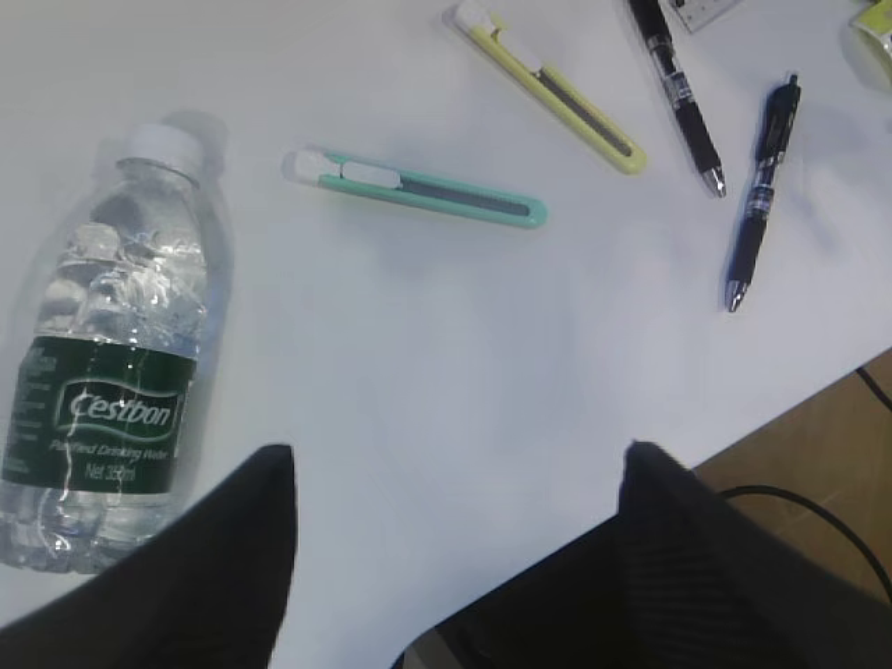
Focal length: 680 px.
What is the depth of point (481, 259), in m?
0.349
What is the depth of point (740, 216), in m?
0.382
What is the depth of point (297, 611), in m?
0.307
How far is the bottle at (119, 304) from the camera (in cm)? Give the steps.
Physical size: about 17.5 cm
Edge pixels: (68, 570), (154, 125)
Apparent size = sqrt((154 - 68)^2 + (570 - 125)^2) = 453 px
Distance from the camera = focal length * physical size / apparent size = 680 * 17.5 / 453 = 26.3 cm
